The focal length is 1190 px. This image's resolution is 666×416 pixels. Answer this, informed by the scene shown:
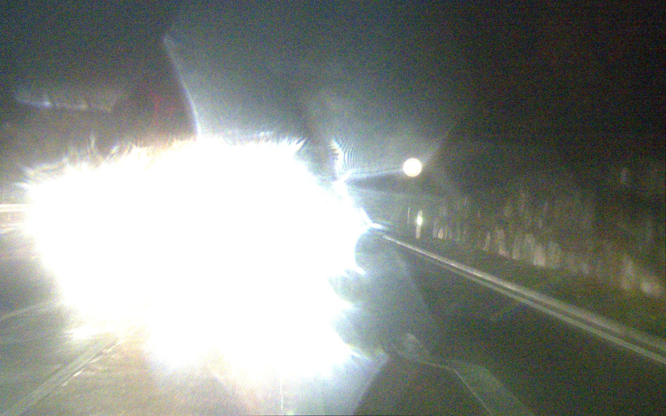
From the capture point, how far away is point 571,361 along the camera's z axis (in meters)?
11.3

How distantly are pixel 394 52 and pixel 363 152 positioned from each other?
3.49 metres

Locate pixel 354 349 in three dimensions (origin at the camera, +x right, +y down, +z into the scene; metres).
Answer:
(0.24, 1.48, 12.16)

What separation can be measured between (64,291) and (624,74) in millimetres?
18707

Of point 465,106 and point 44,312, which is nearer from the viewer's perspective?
point 44,312

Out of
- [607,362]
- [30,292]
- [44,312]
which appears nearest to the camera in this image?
[607,362]

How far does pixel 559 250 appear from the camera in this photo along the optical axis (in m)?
20.8

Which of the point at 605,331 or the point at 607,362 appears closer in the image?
the point at 607,362

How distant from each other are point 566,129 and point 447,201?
653 centimetres

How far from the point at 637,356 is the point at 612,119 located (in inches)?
982

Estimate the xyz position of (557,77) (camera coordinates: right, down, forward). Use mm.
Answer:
(7043, -3915, 36904)

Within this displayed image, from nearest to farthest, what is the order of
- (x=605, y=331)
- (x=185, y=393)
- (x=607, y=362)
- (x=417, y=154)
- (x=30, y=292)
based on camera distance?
(x=185, y=393)
(x=607, y=362)
(x=605, y=331)
(x=30, y=292)
(x=417, y=154)

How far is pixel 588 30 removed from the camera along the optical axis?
2854cm

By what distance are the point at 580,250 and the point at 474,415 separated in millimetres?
11974

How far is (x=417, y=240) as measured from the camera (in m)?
40.3

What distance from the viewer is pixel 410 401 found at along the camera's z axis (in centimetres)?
899

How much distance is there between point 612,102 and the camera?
1260 inches

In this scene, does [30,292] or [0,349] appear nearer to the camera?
[0,349]

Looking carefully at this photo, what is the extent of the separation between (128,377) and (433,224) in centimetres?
2702

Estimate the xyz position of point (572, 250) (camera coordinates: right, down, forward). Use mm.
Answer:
(4112, 784, 20233)

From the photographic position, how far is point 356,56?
40049 mm

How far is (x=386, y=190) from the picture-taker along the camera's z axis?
40460 millimetres

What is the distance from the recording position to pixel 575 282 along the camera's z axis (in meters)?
18.6
